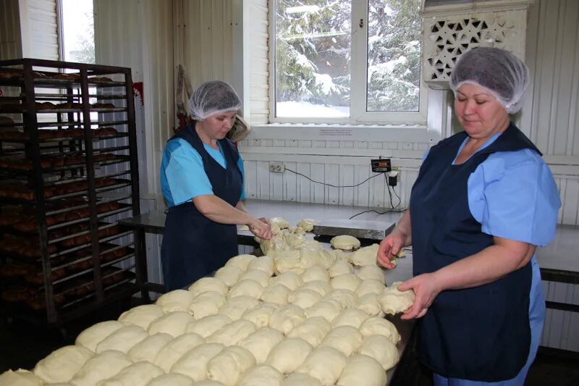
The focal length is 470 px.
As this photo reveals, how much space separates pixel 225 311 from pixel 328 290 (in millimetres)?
424

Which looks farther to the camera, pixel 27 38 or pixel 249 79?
pixel 27 38

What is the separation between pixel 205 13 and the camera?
13.0 feet

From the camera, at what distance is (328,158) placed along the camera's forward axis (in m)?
3.61

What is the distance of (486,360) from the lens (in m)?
1.55

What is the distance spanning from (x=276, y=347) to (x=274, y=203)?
2.42 metres

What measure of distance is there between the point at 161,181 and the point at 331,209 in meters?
1.38

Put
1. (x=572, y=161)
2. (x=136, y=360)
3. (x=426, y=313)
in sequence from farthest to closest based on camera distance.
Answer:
(x=572, y=161) > (x=426, y=313) > (x=136, y=360)

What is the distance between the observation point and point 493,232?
1.40 metres

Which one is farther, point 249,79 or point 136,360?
point 249,79

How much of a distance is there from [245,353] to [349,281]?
2.17 feet

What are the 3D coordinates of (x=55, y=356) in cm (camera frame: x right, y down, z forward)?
(-67, 47, 133)

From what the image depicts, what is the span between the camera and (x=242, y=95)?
3.83m

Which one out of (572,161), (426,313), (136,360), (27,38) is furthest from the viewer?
(27,38)

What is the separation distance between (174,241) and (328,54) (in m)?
2.16

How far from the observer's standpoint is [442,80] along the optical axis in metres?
2.58

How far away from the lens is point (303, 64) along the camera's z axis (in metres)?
3.96

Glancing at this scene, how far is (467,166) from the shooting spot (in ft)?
4.98

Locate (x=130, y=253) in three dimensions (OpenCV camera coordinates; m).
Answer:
(-1.34, 0.51, 3.93)

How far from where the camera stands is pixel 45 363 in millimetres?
1300

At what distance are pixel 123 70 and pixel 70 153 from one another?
2.66 feet

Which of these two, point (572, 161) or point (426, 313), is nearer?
point (426, 313)

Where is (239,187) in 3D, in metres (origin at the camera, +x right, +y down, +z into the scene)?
(-0.28, -0.03, 2.64)
